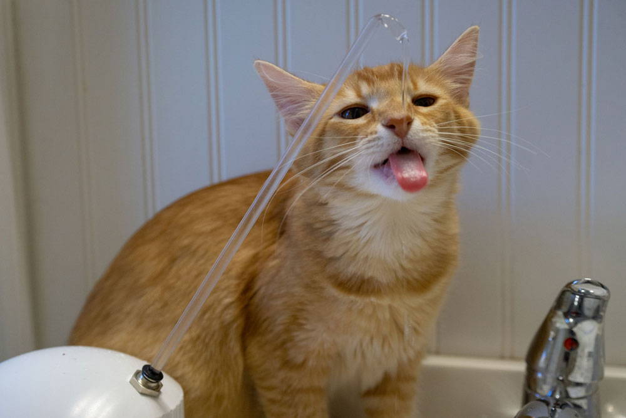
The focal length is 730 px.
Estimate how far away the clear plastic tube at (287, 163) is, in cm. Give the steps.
Edge pixels: (389, 15), (159, 371)
Real size ≈ 23.3 cm
Apparent size = sqrt((389 - 159)^2 + (371 - 15)^2) = 424 px
Depth = focal length * real size / apparent size = 730 * 23.3 / 424 = 40.1 cm
